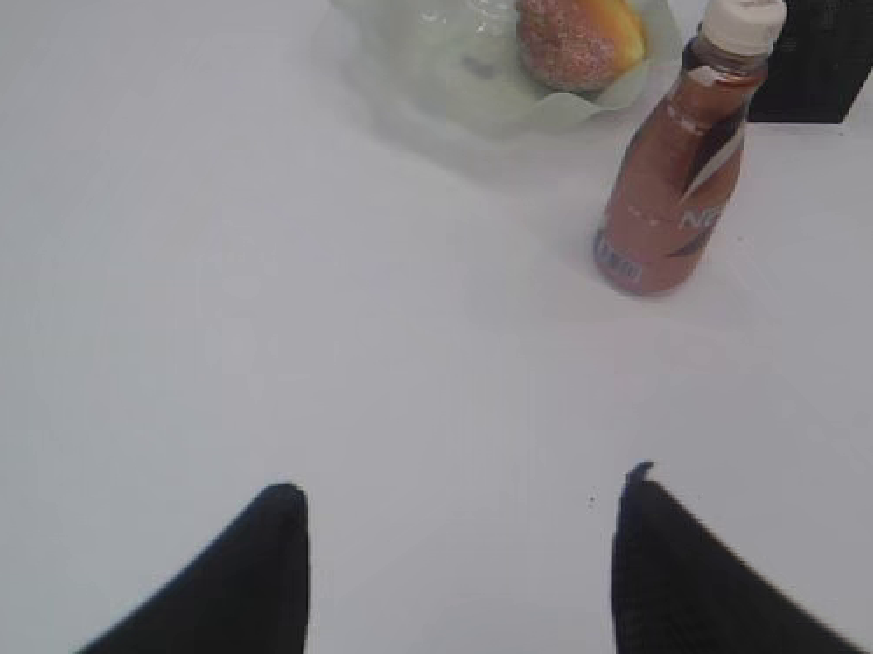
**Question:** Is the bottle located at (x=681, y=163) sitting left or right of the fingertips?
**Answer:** Right, no doubt.

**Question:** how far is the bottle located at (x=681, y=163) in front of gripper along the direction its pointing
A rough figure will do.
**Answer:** Looks like 12 inches.

